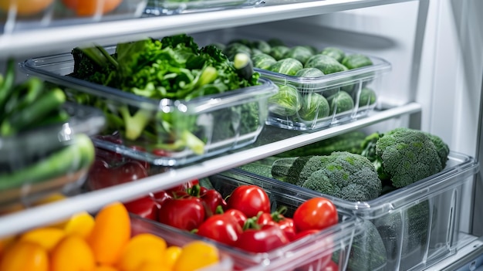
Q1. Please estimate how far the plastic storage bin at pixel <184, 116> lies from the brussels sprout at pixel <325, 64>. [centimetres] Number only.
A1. 35.2

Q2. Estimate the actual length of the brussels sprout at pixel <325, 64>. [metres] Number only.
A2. 0.050

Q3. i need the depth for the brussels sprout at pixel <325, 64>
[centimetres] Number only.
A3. 134.6

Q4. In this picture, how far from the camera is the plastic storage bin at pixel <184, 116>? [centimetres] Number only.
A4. 103.9

